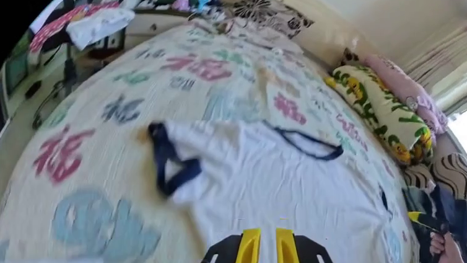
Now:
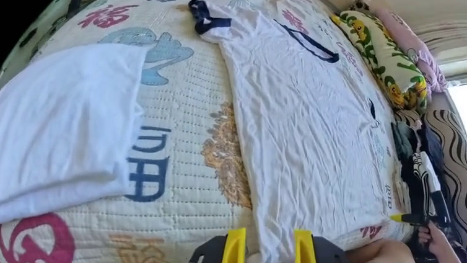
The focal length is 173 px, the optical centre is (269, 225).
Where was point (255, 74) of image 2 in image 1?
hidden
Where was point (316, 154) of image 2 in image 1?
out of view
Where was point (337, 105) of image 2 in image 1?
[347, 230]
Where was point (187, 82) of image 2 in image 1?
out of view
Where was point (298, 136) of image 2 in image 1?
out of view
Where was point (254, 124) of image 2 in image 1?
out of view
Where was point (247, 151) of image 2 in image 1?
out of view
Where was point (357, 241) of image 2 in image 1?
out of view
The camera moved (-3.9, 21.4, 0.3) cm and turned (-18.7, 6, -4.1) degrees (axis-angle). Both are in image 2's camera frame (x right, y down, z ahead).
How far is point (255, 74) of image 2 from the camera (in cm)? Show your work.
Match in image 1: hidden, so can't triangulate
Estimated depth ≈ 23.4 cm
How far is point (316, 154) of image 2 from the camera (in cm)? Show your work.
Match in image 1: out of view, so can't triangulate
Estimated depth ≈ 30.2 cm
